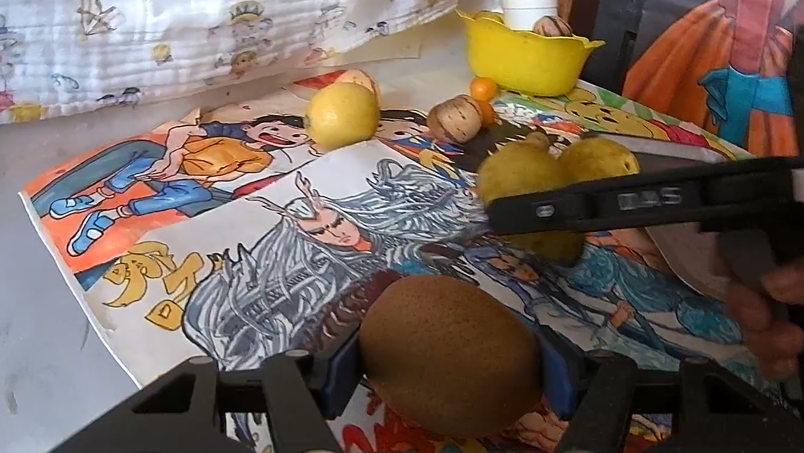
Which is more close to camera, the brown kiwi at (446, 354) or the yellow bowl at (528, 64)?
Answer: The brown kiwi
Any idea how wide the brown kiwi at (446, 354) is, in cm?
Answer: Roughly 5.7 cm
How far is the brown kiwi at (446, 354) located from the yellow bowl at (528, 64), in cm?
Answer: Roughly 51.2 cm
